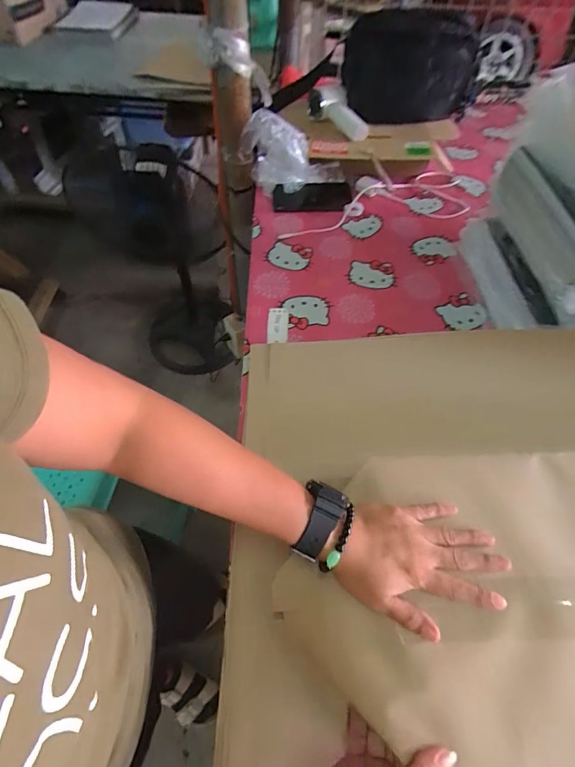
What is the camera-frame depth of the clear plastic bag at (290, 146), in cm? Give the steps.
Edge pixels: (253, 113), (300, 189)
Physical span across the view ~ 17.8 cm
Span in pixels = sqrt((300 - 253)**2 + (189 - 113)**2) = 89 px
Focal length ~ 390 px
Distance from the camera = focal length * physical span / span in pixels = 390 * 17.8 / 89 = 78.0 cm
